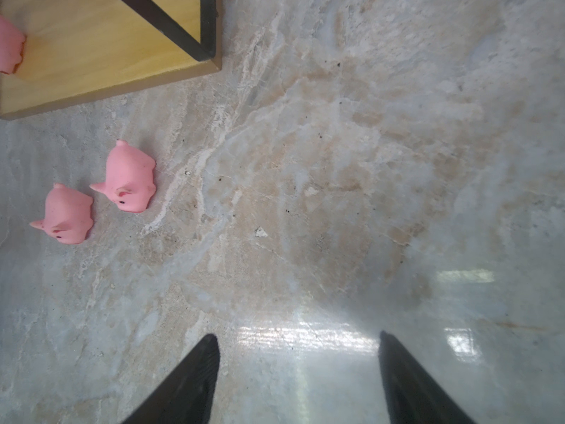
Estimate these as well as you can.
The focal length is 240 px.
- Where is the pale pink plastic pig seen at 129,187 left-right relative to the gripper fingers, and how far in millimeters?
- My estimate is 120 mm left.
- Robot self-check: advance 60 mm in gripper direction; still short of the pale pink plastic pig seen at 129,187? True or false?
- true
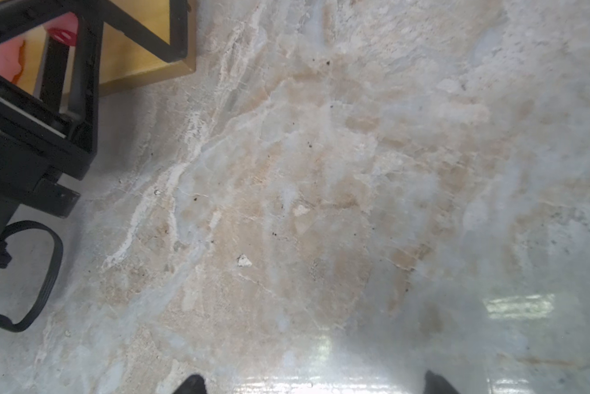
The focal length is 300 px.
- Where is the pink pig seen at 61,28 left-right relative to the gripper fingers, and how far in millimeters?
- My estimate is 140 mm left.
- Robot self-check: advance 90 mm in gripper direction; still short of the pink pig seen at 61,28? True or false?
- true
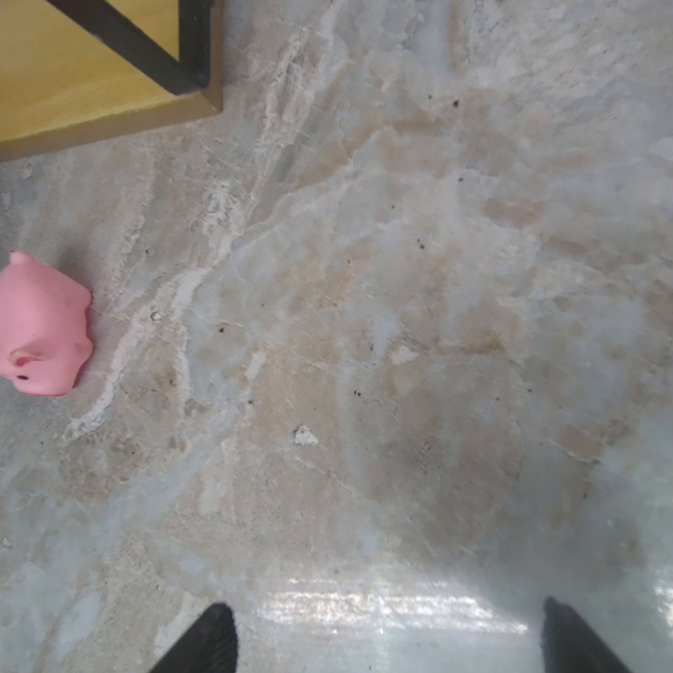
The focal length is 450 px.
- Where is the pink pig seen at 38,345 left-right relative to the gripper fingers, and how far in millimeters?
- My estimate is 124 mm left.
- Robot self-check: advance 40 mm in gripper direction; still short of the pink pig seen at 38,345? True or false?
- true
